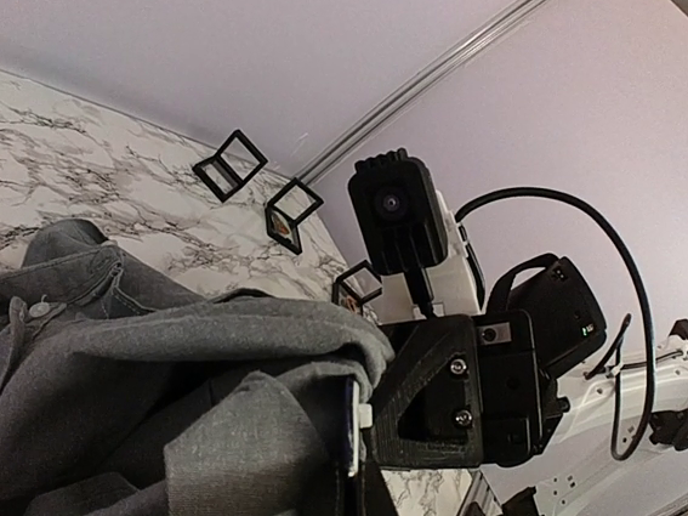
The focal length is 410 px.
Q1. camera to pixel (623, 463) distance pls
(Unit: inches)
A1. 13.8

Q2. Between pixel (325, 91) and pixel (399, 220), which is further from where the shot was taken?
A2. pixel (325, 91)

Q3. So how far away from us is pixel (272, 130) in this picture, in inches?
A3. 29.1

Q4. What's the distance to pixel (257, 267) from the camera position, in inches?
A4. 21.3

Q5. Tell me the distance from the viewpoint to pixel (183, 23). (Unit: inches)
A5. 17.9

Q6. Please report the distance between the lens and pixel (654, 158). (Unit: inches)
A6. 23.5

